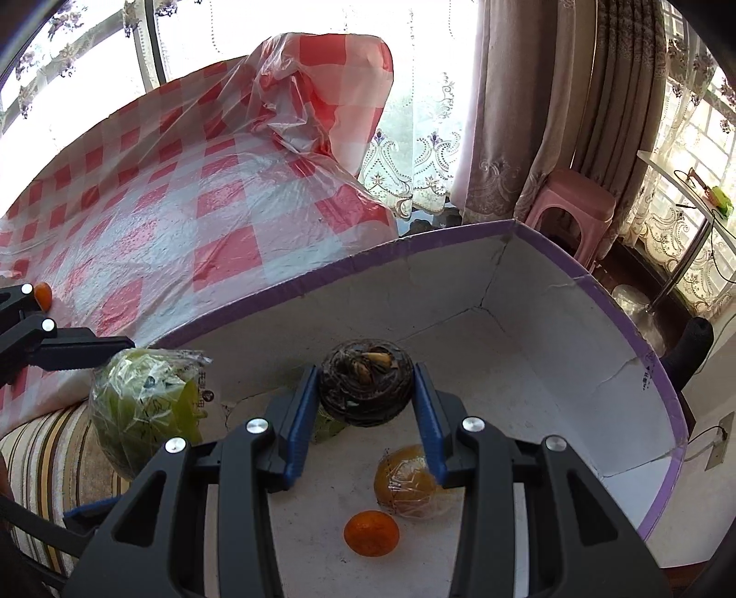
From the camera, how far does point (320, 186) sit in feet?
0.825

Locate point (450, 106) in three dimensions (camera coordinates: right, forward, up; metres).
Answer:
(0.285, 0.771, 0.673)

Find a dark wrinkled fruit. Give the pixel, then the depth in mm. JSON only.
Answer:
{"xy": [366, 387], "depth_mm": 103}

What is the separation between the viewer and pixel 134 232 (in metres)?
0.244

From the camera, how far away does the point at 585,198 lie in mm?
691

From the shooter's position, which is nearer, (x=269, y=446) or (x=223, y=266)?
(x=269, y=446)

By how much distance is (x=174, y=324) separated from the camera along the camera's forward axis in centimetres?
16.0

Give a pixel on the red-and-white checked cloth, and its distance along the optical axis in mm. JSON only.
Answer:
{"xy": [161, 221], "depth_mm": 248}

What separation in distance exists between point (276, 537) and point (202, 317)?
7.07 inches

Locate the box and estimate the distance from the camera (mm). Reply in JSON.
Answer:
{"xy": [575, 377], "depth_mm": 194}

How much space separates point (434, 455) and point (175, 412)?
9.0cm

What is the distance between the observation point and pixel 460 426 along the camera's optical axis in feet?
0.249

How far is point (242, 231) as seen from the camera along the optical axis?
21.6 cm

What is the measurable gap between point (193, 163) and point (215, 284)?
1.064ft

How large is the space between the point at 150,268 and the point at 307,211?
15.4 cm

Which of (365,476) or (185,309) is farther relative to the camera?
(365,476)

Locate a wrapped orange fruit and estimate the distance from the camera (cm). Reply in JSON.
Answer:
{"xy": [405, 483], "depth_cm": 16.5}

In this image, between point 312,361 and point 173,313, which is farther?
point 312,361

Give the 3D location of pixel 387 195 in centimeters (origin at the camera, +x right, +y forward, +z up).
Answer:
(8.0, 105.6, 42.0)

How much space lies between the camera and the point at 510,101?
2.029 ft

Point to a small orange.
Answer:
(44, 295)

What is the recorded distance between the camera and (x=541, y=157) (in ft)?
2.315

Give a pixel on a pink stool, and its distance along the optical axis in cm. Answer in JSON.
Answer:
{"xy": [571, 207], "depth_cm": 73.1}
